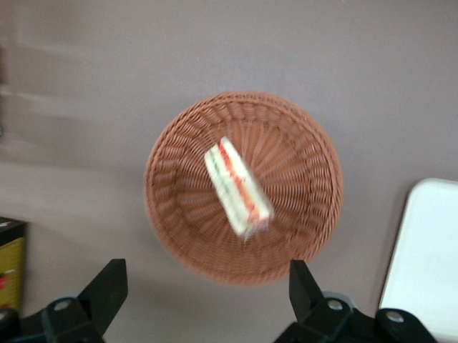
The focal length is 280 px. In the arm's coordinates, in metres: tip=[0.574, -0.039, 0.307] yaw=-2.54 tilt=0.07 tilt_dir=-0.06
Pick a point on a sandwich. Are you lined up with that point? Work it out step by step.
Sandwich: pixel (237, 187)
Where the gripper would land: (230, 196)
Offset right in the picture ≈ 0.010 m
Offset up in the picture ≈ 0.011 m
Picture right, in the arm's axes = (cos(yaw), sin(yaw)) = (cos(-2.54), sin(-2.54)) = (-0.824, -0.566)
Picture up, in the arm's axes = (-sin(yaw), cos(yaw)) = (0.566, -0.824)
Move = offset right × picture right + offset up × picture up = 0.010 × (-0.824, -0.566) + 0.011 × (0.566, -0.824) = (-0.002, -0.015) m
Goal = tip + move = (0.574, -0.039) + (-0.002, -0.015) = (0.572, -0.054) m
Length of the move = √((-0.002)² + (-0.015)²) = 0.015 m
Lined up (within 0.02 m)? 0.015 < 0.02, so yes
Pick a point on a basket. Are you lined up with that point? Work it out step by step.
Basket: pixel (179, 215)
Where the gripper would land: (230, 196)
Offset right in the picture ≈ -0.090 m
Offset up in the picture ≈ -0.051 m
Picture right, in the arm's axes = (cos(yaw), sin(yaw)) = (cos(-2.54), sin(-2.54)) = (-0.824, -0.566)
Picture up, in the arm's axes = (-sin(yaw), cos(yaw)) = (0.566, -0.824)
Move = offset right × picture right + offset up × picture up = -0.090 × (-0.824, -0.566) + (-0.051) × (0.566, -0.824) = (0.045, 0.093) m
Goal = tip + move = (0.574, -0.039) + (0.045, 0.093) = (0.619, 0.054) m
Length of the move = √(0.045² + 0.093²) = 0.103 m
Lined up (within 0.02 m)? 0.103 ≥ 0.02, so no
